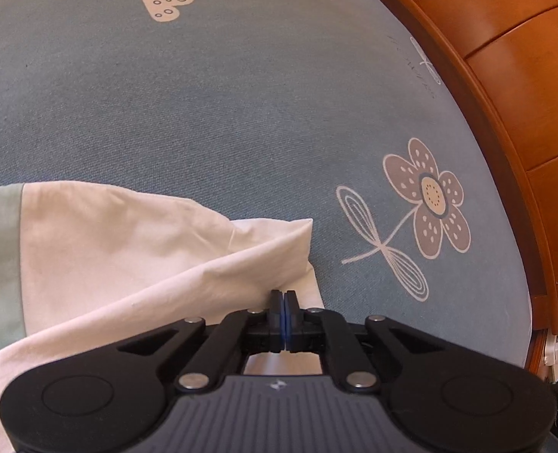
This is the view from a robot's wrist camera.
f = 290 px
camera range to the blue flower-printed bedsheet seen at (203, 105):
7 in.
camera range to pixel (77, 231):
4 in.
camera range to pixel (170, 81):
6 in.
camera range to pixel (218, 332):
3 in.
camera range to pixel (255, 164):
7 in.
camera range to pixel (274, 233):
6 in.
